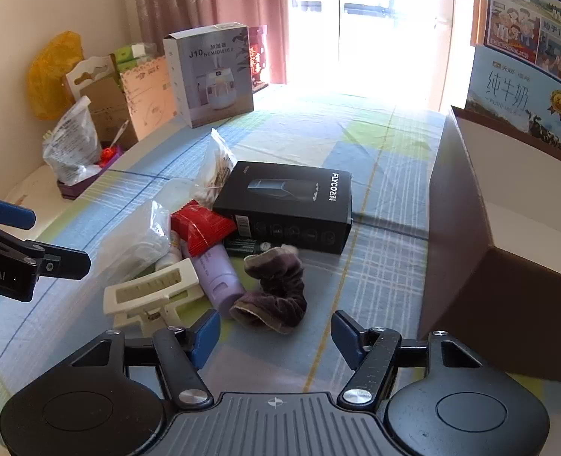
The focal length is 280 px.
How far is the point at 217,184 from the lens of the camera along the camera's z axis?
29.2 cm

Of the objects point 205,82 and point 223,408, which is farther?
point 205,82

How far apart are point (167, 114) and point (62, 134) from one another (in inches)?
21.47

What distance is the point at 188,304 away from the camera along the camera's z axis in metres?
0.217

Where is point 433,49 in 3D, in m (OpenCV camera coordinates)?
(0.823, -0.977, 1.117)

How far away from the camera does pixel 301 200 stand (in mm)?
248

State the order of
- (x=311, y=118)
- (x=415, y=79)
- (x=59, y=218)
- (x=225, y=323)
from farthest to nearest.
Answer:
1. (x=415, y=79)
2. (x=311, y=118)
3. (x=59, y=218)
4. (x=225, y=323)

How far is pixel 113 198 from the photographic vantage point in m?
0.341

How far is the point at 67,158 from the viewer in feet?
2.718

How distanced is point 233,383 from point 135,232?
0.145 m

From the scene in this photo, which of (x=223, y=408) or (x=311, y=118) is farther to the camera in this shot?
(x=311, y=118)

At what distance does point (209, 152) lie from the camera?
1.034 ft

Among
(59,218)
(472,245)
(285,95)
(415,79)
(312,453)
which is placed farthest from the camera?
(415,79)

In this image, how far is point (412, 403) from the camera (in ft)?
0.161

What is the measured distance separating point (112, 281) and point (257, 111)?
0.423 metres

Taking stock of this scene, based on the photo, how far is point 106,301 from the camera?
0.189 meters

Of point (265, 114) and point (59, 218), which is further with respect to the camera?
point (265, 114)

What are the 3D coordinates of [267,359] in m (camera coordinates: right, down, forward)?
(-0.009, 0.093, 0.183)

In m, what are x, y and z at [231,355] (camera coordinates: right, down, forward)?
(-0.035, 0.092, 0.185)

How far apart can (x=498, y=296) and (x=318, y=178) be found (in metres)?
0.193

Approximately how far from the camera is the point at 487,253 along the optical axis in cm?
10.5

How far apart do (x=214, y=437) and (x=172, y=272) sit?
18.8 centimetres

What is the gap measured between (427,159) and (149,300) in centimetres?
40.7
